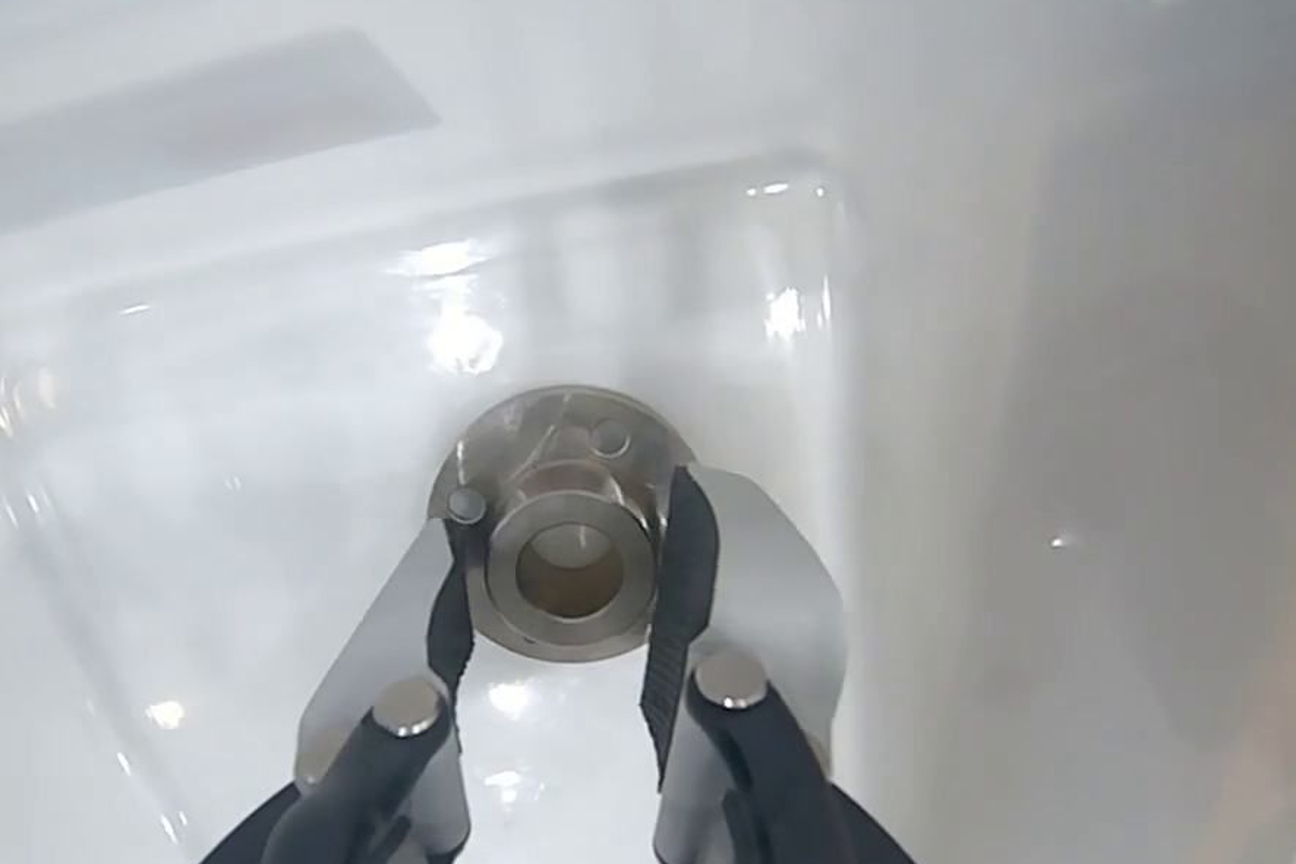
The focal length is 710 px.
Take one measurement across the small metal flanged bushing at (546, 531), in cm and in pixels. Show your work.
Real size ≈ 5.1 cm
Edge pixels: (517, 650), (582, 389)
Size in pixels = √((582 - 517)² + (650 - 389)²) = 269 px
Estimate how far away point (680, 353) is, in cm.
14.0
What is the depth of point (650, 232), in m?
0.13
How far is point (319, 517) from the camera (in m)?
0.15
